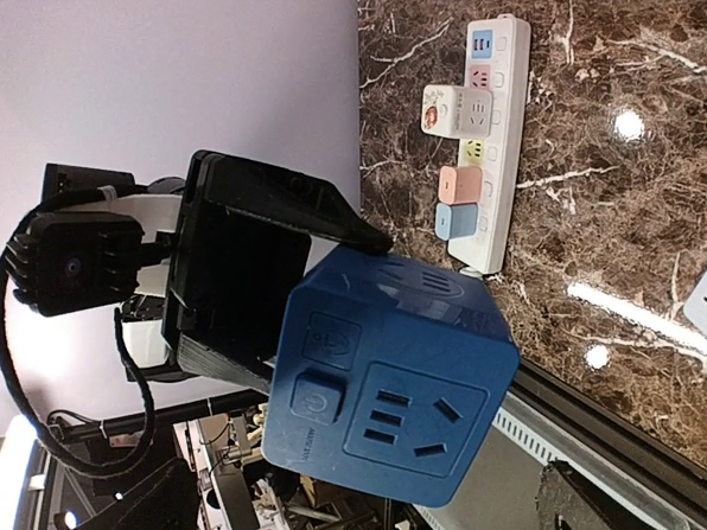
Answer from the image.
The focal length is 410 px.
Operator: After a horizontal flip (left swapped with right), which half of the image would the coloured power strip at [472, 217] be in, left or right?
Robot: Left.
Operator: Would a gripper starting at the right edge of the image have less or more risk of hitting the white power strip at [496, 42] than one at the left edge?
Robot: More.
